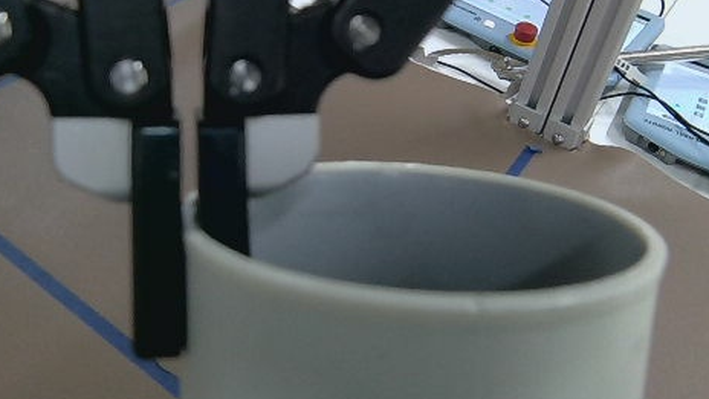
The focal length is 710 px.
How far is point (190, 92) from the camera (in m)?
0.632
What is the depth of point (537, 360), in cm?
10.0
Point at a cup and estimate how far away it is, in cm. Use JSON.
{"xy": [430, 330], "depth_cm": 9.7}
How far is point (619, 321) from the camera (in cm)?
10.8
